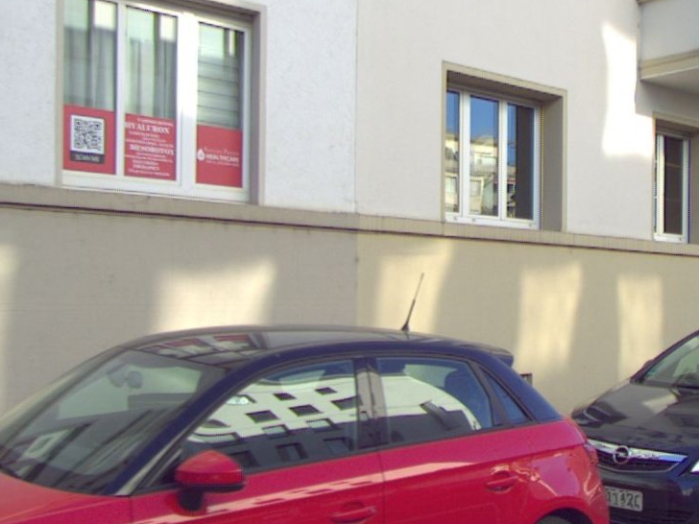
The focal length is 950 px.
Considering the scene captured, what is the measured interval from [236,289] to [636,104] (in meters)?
6.05

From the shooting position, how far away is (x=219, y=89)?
28.4 ft

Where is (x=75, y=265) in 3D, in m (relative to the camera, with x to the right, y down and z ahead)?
(-2.03, 0.03, 7.20)

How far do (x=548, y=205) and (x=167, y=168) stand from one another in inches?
188

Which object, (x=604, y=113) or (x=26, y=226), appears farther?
(x=604, y=113)

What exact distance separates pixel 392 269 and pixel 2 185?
3.68 meters

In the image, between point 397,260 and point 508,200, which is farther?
point 508,200

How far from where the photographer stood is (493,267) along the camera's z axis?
1000cm

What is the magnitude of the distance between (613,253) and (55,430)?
877 centimetres

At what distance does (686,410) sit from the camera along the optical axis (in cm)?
585

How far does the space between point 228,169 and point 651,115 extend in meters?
6.00

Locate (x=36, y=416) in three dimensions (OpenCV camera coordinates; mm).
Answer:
(-1222, 587, 3773)

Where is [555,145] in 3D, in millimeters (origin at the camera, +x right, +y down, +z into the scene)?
(2359, -1284, 10874)

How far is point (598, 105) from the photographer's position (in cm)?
1115

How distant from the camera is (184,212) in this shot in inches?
305

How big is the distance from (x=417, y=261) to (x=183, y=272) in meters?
2.55

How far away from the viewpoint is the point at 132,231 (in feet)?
24.6

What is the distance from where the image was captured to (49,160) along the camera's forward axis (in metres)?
7.20

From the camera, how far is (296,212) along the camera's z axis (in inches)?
331

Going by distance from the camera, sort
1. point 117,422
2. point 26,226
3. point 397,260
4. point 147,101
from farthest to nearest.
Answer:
point 397,260 > point 147,101 > point 26,226 > point 117,422

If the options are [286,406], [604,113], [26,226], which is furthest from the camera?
[604,113]

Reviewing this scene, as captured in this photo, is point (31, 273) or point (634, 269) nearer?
point (31, 273)

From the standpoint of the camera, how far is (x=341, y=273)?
28.7ft
